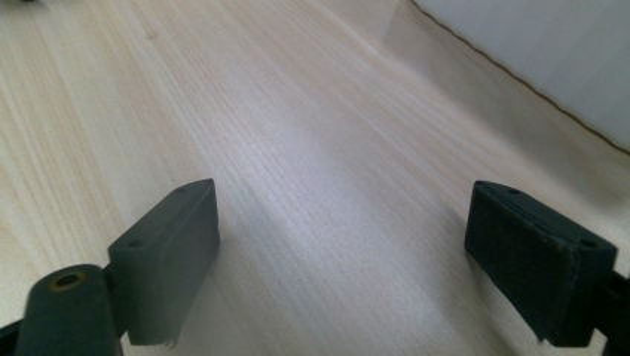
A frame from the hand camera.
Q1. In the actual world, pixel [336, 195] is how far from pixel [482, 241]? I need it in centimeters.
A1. 4.7 cm

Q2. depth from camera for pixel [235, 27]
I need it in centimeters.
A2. 15.5 cm

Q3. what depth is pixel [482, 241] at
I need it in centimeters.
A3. 8.2 cm

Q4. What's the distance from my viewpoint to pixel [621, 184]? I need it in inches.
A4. 4.4 in

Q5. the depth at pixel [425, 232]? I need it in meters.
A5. 0.105 m

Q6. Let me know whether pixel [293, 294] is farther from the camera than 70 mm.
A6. yes

